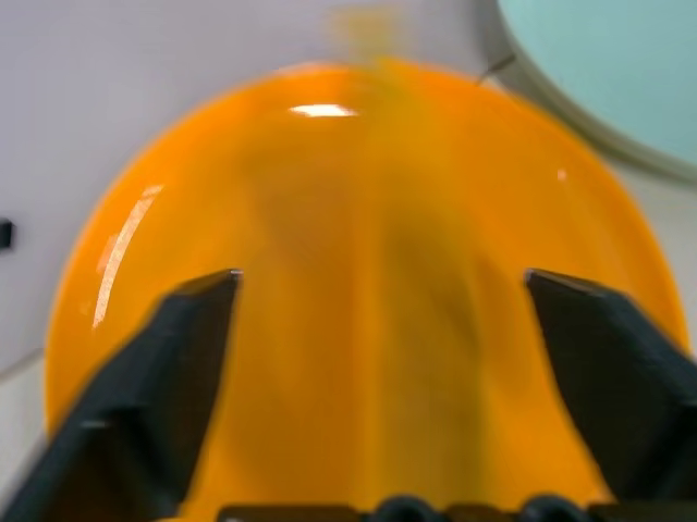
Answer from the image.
Say the depth of the banana near (403, 272). Answer in mm. Number only.
154
Give an estimate of the distance between the banana near (403, 272) and point (536, 89). Answer in mm. Number only.
96
Is it point (596, 323) or point (172, 184) that's farther from the camera?
point (172, 184)
Of point (380, 455) and point (536, 89), which has the smaller depth?
point (380, 455)
Checking: how far is point (466, 124) from my camera right now (mm)? Number only.
165
depth from camera for point (555, 331)
Answer in mm. Number only.
93
Does point (347, 446) sit beyond the 100 millimeters mark from the camera?
Yes
